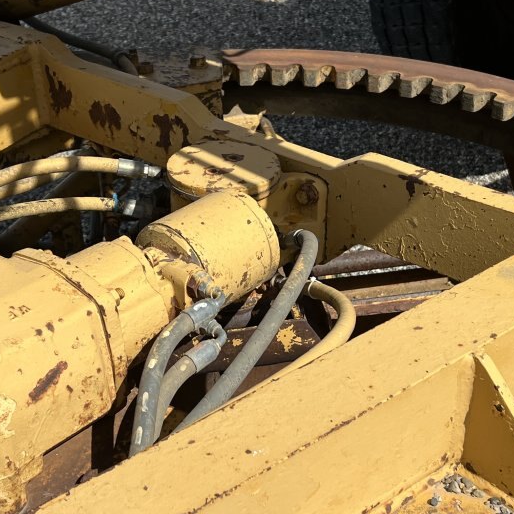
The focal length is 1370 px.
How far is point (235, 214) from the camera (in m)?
1.610
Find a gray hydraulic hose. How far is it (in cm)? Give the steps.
Location: (261, 331)
Edges: (181, 430), (319, 240)
Size in pixels = sqrt((319 - 181)^2 + (430 - 240)^2) = 235 px
Physical size ≈ 25.8 cm
Depth = focal length * physical size / size in pixels = 1370 * 25.8 / 235 = 150.4 cm
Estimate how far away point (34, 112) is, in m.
2.149
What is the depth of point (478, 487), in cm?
140.6
